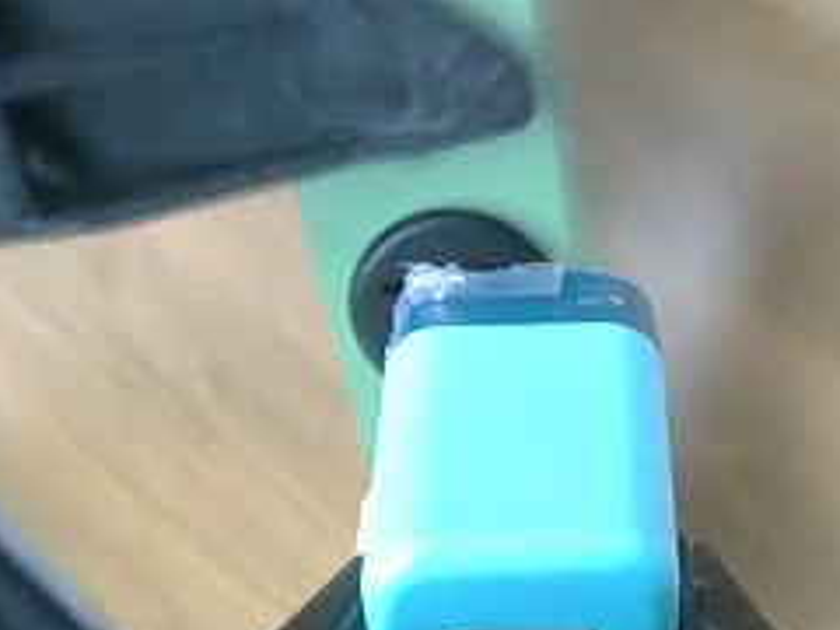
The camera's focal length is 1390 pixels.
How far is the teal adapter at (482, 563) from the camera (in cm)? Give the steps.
Physical size: about 2.5 cm
Edge pixels: (362, 563), (677, 563)
Size in the image = 677 - 362 = 315 px
Distance = focal length * physical size / size in the image = 1390 * 2.5 / 315 = 11.0 cm
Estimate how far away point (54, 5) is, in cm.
18.3
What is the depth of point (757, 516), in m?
0.313
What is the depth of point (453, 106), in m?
0.198
